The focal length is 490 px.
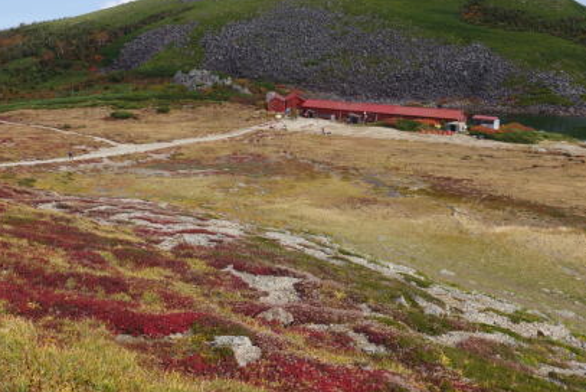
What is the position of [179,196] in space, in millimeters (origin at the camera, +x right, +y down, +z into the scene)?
(-15077, 124, 66614)

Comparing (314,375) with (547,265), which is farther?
(547,265)

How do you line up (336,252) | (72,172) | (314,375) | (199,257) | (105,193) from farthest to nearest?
(72,172) → (105,193) → (336,252) → (199,257) → (314,375)

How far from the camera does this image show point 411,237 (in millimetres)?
52885

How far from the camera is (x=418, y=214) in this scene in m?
60.9

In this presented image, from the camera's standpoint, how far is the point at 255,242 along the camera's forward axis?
40954 millimetres

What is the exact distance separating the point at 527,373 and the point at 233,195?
50.6m

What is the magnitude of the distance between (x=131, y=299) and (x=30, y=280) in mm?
4385

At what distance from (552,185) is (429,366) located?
63804 mm

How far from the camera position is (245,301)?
88.3 ft

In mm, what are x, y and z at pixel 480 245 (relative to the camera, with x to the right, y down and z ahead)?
(19952, 5310, 50269)

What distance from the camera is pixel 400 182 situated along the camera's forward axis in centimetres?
7813

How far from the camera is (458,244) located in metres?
50.7

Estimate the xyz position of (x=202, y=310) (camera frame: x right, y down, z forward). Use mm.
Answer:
(-4186, 5369, 23183)

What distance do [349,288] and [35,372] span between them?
21915 millimetres

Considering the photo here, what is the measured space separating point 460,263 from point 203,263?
998 inches

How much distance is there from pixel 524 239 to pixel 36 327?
1899 inches

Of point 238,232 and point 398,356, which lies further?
point 238,232

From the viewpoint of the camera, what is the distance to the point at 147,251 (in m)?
33.2

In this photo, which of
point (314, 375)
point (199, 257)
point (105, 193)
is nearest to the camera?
point (314, 375)

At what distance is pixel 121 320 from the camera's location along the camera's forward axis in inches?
773

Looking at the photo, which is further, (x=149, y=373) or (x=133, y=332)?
(x=133, y=332)

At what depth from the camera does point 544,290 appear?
39.8 m
